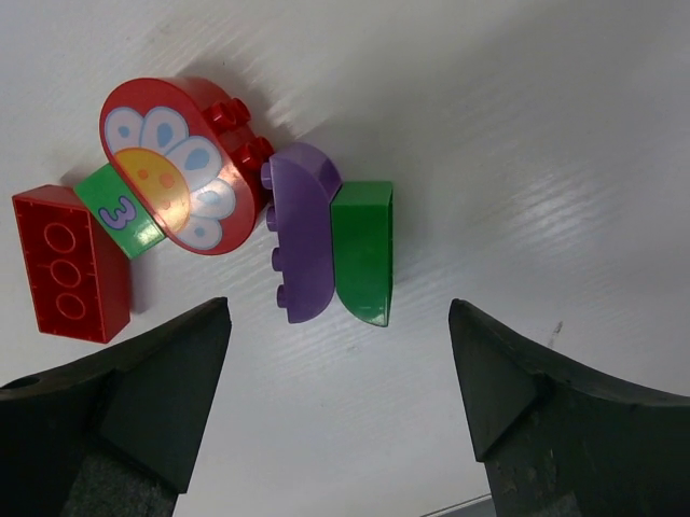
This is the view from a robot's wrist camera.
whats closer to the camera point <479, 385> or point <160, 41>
Point <479, 385>.
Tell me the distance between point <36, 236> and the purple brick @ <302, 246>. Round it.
4 inches.
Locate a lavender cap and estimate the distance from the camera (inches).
Lavender cap not found.
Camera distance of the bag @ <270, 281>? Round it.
Bag not found.
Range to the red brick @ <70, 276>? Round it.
7 inches.
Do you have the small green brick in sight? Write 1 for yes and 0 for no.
1
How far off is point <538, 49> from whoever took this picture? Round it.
6 inches.
